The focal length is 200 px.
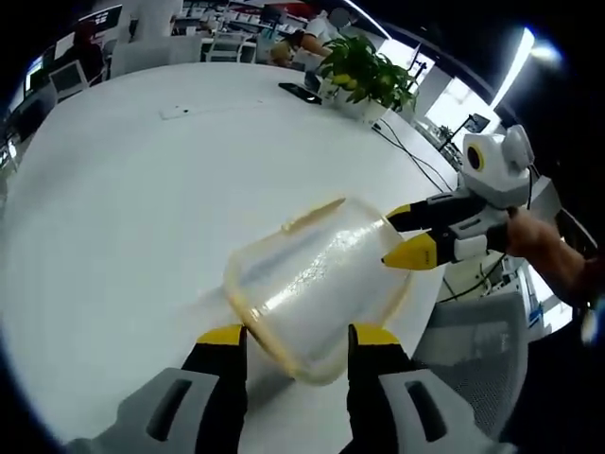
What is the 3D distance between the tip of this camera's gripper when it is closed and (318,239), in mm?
68

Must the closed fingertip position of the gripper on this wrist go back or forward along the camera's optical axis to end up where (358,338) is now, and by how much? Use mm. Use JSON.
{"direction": "back", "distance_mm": 35}

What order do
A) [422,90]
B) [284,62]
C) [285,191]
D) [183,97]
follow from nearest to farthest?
[285,191] → [183,97] → [284,62] → [422,90]

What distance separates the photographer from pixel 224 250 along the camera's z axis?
7.78 inches

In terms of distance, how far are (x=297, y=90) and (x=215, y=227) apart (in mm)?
649

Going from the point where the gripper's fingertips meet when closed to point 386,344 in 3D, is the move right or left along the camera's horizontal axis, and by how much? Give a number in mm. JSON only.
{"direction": "right", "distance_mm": 44}

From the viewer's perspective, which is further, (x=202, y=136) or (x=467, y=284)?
(x=467, y=284)

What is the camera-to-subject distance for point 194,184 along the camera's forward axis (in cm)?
22.5

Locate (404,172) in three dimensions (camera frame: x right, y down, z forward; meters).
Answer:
(0.321, -0.189, 0.531)

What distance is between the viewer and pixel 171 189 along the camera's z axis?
8.18 inches

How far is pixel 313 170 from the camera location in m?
0.334

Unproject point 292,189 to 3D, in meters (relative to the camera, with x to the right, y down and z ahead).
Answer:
(-0.010, -0.065, 0.287)

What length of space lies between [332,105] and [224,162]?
58.4cm

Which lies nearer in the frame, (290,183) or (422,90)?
(290,183)

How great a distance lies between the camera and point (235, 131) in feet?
1.051

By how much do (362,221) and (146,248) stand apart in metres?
0.222

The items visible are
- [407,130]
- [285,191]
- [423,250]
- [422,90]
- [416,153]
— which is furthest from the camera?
[422,90]

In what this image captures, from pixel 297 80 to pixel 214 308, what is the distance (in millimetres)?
982

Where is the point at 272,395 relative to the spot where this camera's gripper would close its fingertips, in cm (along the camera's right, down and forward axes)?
(-2.1, 9.5, 1.1)

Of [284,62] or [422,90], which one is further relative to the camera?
[422,90]

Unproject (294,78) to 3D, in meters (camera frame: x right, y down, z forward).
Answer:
(-0.024, -0.775, 0.768)

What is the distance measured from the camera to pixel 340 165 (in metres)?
0.382

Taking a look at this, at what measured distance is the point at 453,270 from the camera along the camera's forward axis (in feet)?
6.262

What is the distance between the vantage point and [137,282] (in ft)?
0.460

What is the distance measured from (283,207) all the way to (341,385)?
0.741ft

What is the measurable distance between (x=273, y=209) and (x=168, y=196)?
0.446ft

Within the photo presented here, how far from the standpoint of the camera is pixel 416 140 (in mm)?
1018
